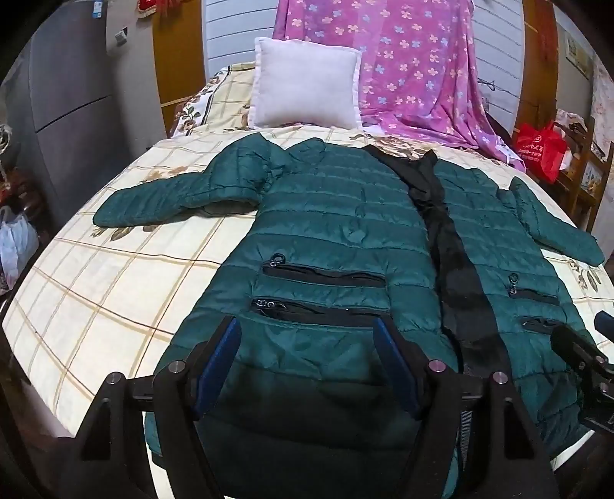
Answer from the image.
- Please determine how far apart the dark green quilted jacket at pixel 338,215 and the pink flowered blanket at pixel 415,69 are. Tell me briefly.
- About 977 millimetres, straight-line.
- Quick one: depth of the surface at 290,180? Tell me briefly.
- Approximately 330 millimetres.
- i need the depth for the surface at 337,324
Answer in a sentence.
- It's roughly 170 millimetres from the lens.
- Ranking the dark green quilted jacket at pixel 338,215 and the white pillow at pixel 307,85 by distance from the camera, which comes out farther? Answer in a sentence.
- The white pillow is further.
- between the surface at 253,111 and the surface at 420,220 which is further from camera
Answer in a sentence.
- The surface at 253,111 is the more distant one.
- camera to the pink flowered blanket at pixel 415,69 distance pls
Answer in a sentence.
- It's roughly 700 millimetres from the lens.
